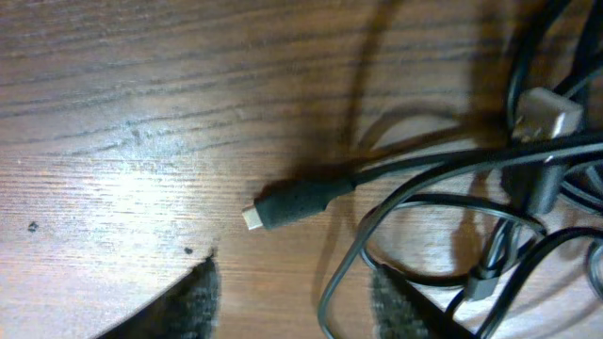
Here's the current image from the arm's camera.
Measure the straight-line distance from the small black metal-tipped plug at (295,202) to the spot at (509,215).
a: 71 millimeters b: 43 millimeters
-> a: 71 millimeters
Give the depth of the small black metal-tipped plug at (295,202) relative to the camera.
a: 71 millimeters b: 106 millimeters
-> b: 106 millimeters
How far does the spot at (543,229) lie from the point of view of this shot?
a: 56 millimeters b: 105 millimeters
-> b: 105 millimeters
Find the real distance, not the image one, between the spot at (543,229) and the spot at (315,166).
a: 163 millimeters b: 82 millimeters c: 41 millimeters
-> b: 82 millimeters
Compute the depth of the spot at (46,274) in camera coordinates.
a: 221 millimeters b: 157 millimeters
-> b: 157 millimeters
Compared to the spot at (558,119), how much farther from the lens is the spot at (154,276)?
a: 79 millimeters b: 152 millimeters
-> a: 79 millimeters
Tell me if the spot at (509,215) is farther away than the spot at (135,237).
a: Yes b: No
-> b: No
